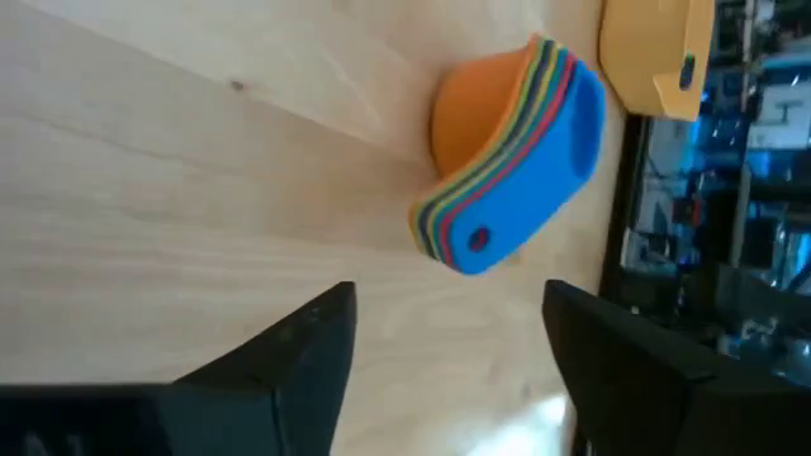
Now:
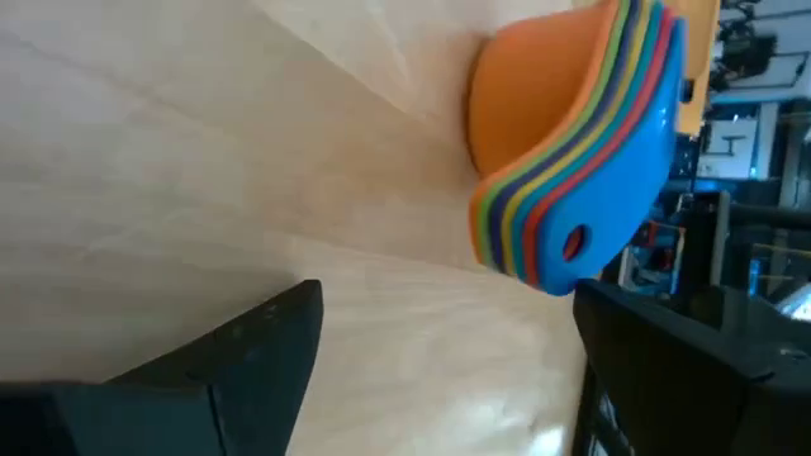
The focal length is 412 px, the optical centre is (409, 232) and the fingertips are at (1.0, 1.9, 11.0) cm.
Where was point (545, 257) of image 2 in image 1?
[456, 250]
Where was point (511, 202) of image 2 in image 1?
[432, 213]
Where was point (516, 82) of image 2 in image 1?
[460, 113]
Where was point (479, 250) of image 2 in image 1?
[418, 245]
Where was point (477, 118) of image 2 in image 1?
[435, 138]
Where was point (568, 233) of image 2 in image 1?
[471, 233]
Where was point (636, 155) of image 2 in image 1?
[537, 168]
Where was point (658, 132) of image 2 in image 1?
[561, 148]
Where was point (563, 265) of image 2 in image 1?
[472, 255]
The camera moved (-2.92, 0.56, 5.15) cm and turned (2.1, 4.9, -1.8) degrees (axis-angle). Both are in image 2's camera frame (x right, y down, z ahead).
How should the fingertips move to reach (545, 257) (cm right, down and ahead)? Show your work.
Same point in image 1: (456, 250)
Lens distortion: small
Corrected for the turn = (456, 250) rotated by (-2.1, -4.9, 1.8) degrees = (420, 266)
Parallax in x = 420 - 545 = -125 px
Pixels from centre = 420 - 409 = 11 px
Depth = (focal length * move right - pixels from centre * move ahead) / parallax = (412 * (-2.92) - 11 * 5.15) / (-125) = (-1203.04 - 56.65) / (-125) = -1259.69 / (-125) = 10.1 cm
Right of the camera = (x - centre x) * depth / focal length = (545 - 409) * 10.1 / 412 = 3.3 cm
Down from the camera = (y - centre y) * depth / focal length = (257 - 232) * 10.1 / 412 = 0.6 cm
Offset = (right, down, depth) - fingertips = (3.3, 0.6, 10.1) - (1.0, 1.9, 11.0) = (2.3, -1.3, -0.9) cm
Would closing now pinch that exact spot? maybe
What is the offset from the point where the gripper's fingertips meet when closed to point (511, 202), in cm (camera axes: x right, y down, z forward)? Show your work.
Same point in image 1: (432, 213)
Lens distortion: small
Corrected for the turn = (432, 213) rotated by (-2.1, -4.9, 1.8) degrees = (397, 228)
Parallax in x = 397 - 511 = -114 px
Pixels from centre = 397 - 409 = -12 px
Depth = (focal length * move right - pixels from centre * move ahead) / parallax = (412 * (-2.92) - (-12) * 5.15) / (-114) = (-1203.04 - (-61.8)) / (-114) = -1141.24 / (-114) = 10.0 cm
Right of the camera = (x - centre x) * depth / focal length = (511 - 409) * 10.0 / 412 = 2.5 cm
Down from the camera = (y - centre y) * depth / focal length = (202 - 232) * 10.0 / 412 = -0.7 cm
Offset = (right, down, depth) - fingertips = (2.5, -0.7, 10.0) - (1.0, 1.9, 11.0) = (1.5, -2.6, -1.0) cm
Would closing now pinch that exact spot? no
